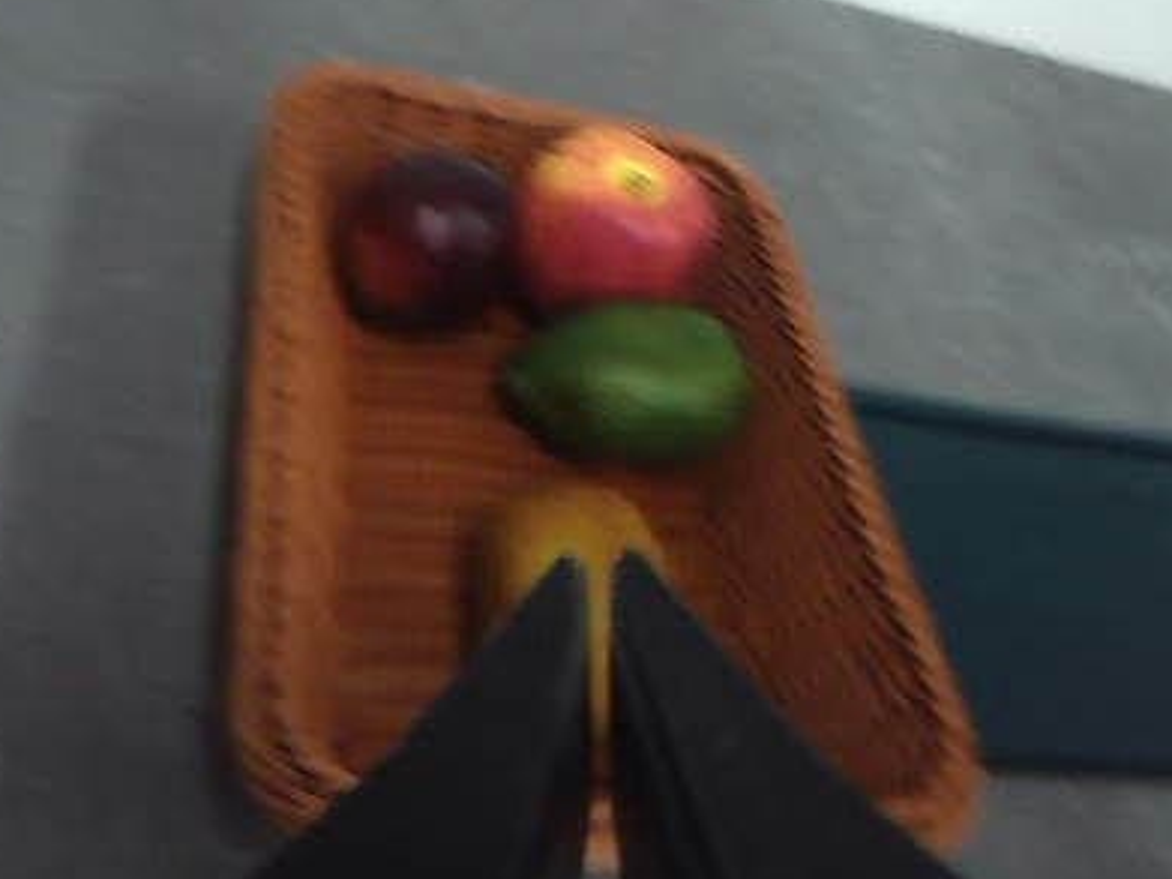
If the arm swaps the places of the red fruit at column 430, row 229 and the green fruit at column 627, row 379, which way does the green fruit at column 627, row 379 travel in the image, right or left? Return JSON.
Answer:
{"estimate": "left"}
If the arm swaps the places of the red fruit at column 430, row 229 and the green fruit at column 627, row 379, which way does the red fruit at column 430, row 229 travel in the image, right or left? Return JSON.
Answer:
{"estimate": "right"}
